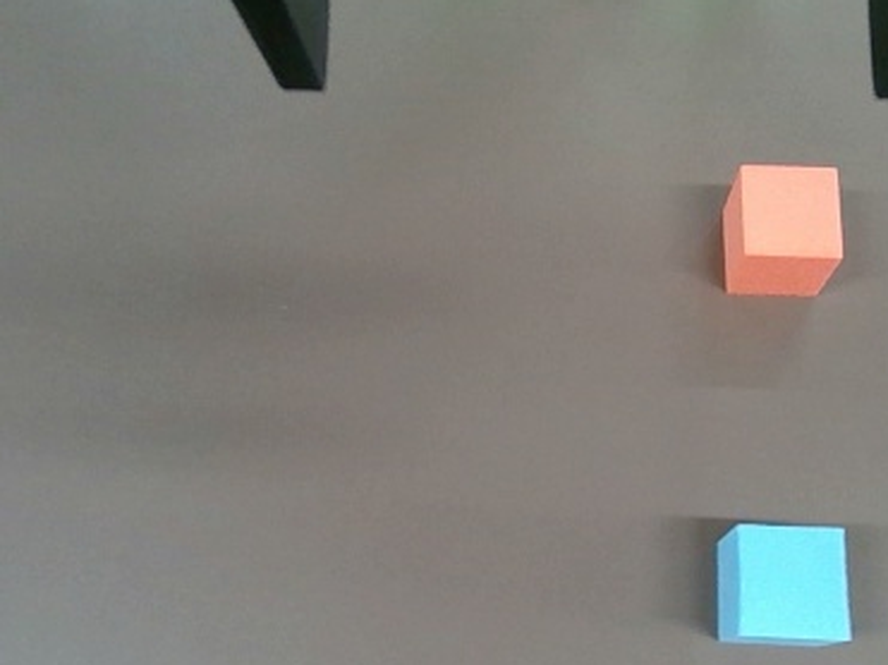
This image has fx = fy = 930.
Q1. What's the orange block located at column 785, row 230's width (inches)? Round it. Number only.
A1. 3

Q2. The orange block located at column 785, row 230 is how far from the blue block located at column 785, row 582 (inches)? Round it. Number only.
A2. 8

